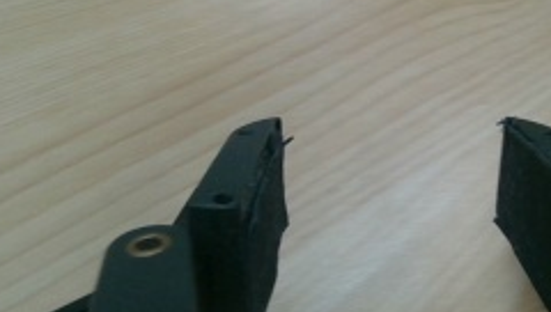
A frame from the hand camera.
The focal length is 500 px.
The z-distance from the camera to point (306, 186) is 17 cm.
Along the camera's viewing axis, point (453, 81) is 19 cm out.
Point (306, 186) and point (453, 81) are 7 cm apart.
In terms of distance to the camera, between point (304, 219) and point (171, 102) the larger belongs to point (171, 102).
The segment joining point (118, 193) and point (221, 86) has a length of 5 cm.
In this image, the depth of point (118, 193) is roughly 17 cm.
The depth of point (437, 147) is 17 cm.
